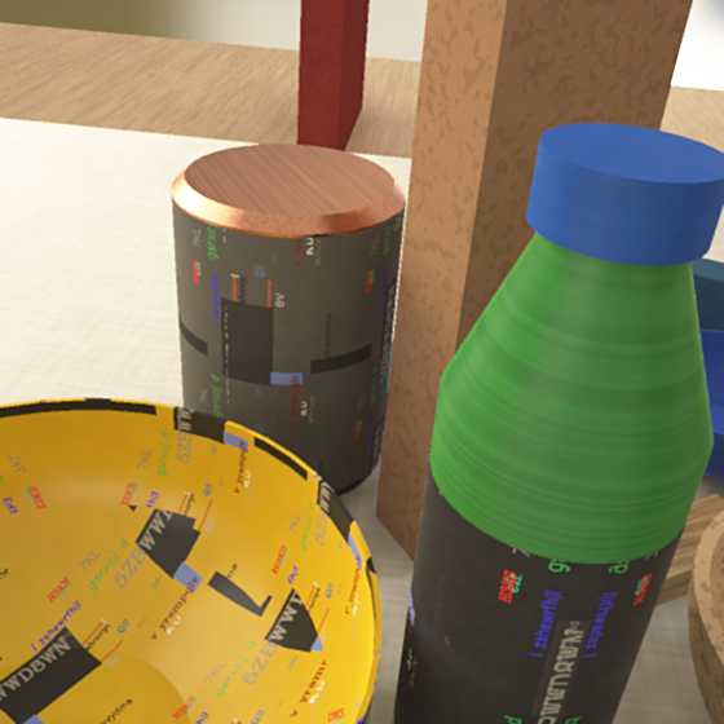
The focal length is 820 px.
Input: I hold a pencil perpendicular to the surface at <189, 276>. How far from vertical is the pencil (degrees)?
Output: Approximately 90 deg
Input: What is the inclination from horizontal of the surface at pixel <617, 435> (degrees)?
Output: Approximately 69 deg
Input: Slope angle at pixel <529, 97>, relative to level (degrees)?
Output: Approximately 90 deg
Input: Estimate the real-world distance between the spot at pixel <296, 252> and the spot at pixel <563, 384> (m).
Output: Approximately 0.118 m
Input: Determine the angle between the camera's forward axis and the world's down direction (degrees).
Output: Approximately 58 deg
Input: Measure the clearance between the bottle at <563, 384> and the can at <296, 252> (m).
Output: Approximately 0.075 m
